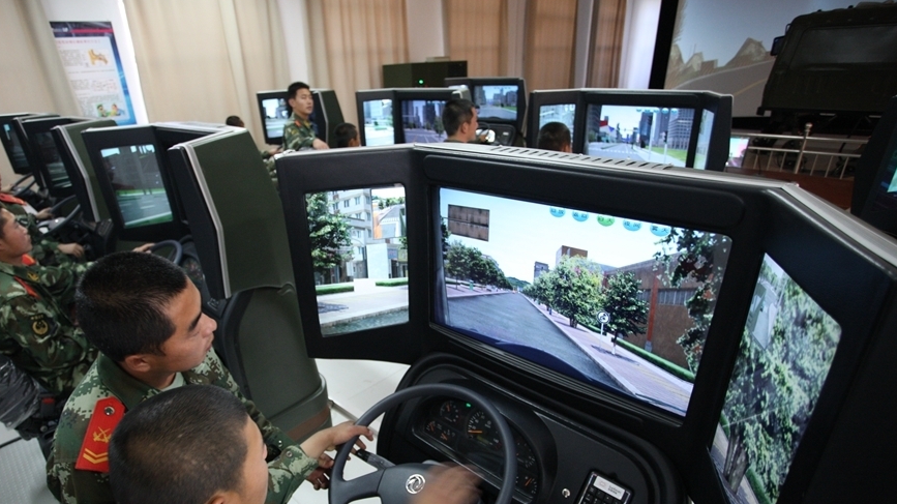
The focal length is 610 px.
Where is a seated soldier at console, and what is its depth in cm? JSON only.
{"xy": [130, 376], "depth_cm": 137.2}
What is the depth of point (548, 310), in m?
1.31
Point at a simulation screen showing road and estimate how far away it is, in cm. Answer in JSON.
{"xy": [771, 395], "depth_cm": 92.9}
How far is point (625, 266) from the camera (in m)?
1.16
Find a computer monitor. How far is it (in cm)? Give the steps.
Pixel: (142, 177)
Endpoints: (136, 125), (148, 240)
Size in pixels = √((148 − 136)² + (240 − 125)²) = 116 px
Actual size ≈ 53.5 cm
Depth = focal length × actual size ÷ size in pixels = 610 × 53.5 ÷ 116 = 281.3 cm
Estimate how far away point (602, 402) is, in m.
1.28
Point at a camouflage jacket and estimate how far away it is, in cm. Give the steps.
Pixel: (96, 486)
Endpoints: (55, 495), (222, 364)
Size in pixels = √((222 − 55)² + (495 − 364)²) = 212 px
Actual size ≈ 46.0 cm
Depth = focal length × actual size ÷ size in pixels = 610 × 46.0 ÷ 212 = 132.4 cm
